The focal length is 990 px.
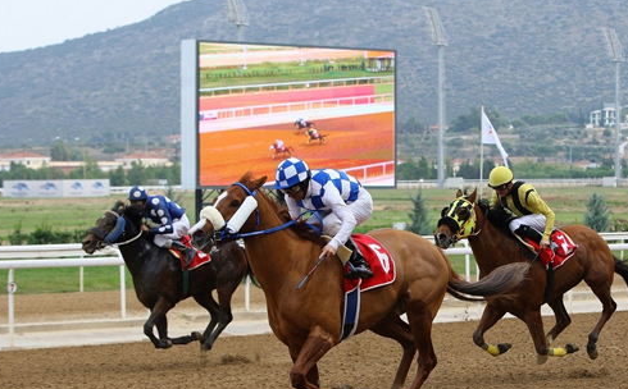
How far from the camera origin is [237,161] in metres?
15.1

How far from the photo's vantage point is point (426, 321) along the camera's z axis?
5.80 metres

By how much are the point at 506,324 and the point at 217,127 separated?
20.8 ft

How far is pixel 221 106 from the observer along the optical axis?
15.2 m

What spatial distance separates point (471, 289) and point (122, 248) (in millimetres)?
3406

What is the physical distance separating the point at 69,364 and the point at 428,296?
3755 mm

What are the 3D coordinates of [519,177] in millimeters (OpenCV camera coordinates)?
(15150, -1277, 72697)

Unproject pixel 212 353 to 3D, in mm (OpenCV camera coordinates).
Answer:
(-900, 1410, 8760)

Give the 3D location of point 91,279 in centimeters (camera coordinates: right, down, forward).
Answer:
(-359, 138, 1605)

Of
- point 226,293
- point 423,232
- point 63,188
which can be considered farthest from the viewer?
point 63,188

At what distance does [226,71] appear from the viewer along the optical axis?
15.3 meters

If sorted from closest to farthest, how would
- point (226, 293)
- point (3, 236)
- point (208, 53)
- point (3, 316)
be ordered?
point (226, 293) < point (3, 316) < point (208, 53) < point (3, 236)

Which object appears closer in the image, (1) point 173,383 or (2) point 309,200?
(2) point 309,200

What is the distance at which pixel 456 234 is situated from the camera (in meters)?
6.95

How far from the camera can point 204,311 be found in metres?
11.4

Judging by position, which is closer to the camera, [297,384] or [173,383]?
[297,384]

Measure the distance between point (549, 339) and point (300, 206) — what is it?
9.79 feet

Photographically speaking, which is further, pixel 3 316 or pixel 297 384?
pixel 3 316

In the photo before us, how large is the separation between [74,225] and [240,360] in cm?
2446

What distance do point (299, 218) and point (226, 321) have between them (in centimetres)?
358

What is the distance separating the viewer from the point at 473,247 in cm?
730

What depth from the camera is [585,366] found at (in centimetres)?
762

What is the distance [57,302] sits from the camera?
12.6 m
